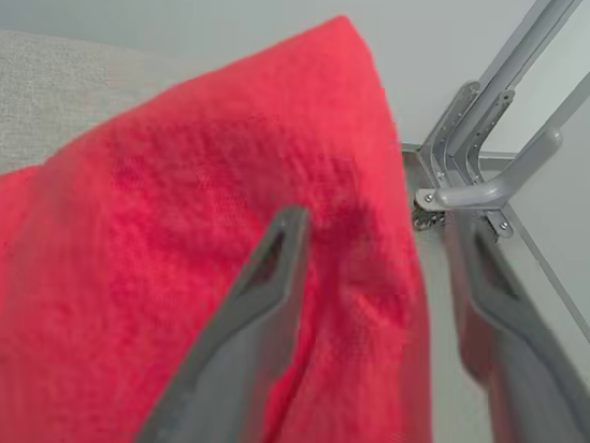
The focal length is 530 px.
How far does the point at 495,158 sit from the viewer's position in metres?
1.022

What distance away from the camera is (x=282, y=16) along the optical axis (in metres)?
0.700

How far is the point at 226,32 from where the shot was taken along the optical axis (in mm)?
697

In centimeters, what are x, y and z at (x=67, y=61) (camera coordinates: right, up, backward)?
(-14.5, 10.3, -36.1)

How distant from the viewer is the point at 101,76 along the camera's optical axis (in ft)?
1.186

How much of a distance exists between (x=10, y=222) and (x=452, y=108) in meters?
0.873

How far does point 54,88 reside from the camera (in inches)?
13.27

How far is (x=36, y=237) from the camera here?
16.6cm

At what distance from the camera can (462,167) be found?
3.249ft

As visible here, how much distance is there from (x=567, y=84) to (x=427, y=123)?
0.879 ft

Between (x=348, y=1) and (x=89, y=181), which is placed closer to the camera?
(x=89, y=181)

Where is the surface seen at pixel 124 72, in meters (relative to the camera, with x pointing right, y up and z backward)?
(-0.113, 0.101, -0.374)

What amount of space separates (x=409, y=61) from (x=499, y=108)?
23.1 cm

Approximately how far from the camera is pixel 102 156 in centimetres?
15.6

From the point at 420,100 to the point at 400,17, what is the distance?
0.184 m
